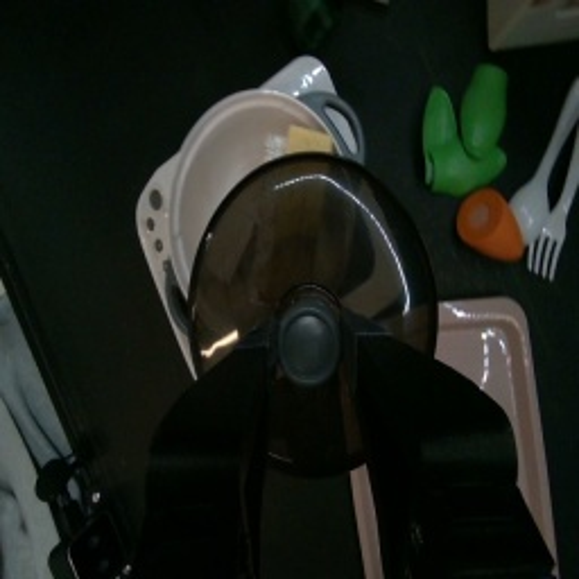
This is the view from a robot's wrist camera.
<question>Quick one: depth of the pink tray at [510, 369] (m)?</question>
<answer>About 0.293 metres</answer>
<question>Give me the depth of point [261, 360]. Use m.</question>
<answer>About 0.103 metres</answer>
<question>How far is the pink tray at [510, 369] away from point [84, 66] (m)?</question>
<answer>About 0.436 metres</answer>
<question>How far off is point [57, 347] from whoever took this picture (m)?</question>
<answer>About 0.345 metres</answer>
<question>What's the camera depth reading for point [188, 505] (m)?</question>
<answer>About 0.070 metres</answer>
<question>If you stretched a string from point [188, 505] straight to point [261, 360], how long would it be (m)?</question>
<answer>About 0.039 metres</answer>
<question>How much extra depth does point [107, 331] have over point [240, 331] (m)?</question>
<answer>About 0.195 metres</answer>
